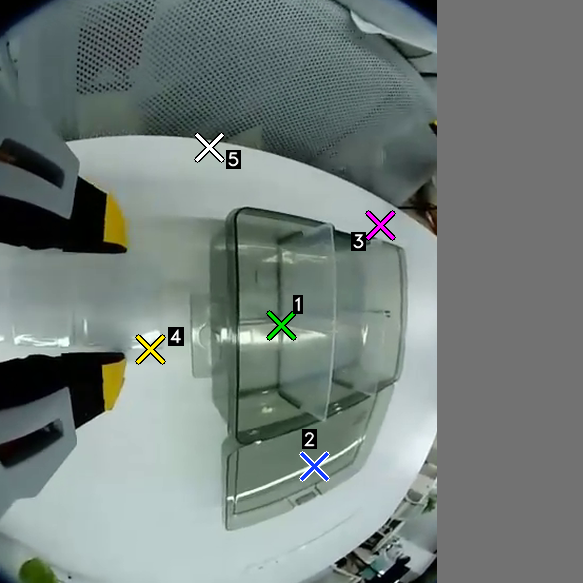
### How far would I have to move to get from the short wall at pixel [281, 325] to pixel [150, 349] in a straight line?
9.0 centimetres.

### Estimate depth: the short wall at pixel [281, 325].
15.1 centimetres.

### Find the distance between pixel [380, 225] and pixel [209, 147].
20.4 centimetres.

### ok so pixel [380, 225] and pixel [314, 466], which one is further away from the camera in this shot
Pixel [380, 225].

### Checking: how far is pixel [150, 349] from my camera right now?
12.6 centimetres.

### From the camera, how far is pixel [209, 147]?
14.1 centimetres.

